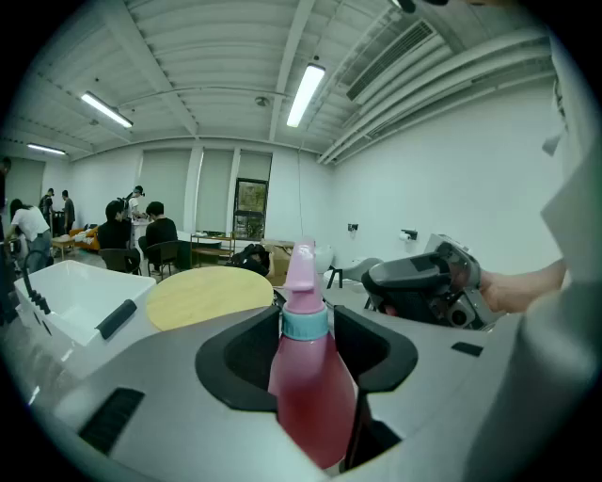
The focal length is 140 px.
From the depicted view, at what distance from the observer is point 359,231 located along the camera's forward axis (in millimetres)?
2288

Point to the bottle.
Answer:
(310, 387)

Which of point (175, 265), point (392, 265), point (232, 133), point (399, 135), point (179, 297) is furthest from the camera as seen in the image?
point (232, 133)

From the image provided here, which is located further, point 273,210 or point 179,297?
point 273,210

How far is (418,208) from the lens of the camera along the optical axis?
1313 mm

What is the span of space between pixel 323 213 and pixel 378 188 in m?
1.57

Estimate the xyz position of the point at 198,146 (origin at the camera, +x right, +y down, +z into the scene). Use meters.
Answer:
(-2.265, -2.035, 2.335)

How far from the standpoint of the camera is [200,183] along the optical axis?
2621mm

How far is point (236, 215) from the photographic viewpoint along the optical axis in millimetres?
3011

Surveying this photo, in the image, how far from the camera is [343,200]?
9.136 ft

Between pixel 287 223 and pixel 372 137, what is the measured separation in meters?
2.33

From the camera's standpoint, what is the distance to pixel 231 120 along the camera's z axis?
199.1cm

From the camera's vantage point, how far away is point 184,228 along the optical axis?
8.218 feet

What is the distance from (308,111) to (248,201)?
2.18 meters

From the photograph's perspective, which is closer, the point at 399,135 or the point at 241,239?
the point at 399,135

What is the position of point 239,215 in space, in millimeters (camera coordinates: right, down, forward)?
(-1447, -563, 3028)

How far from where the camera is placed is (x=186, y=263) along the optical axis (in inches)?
78.36

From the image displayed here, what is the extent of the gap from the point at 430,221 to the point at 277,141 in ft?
9.92
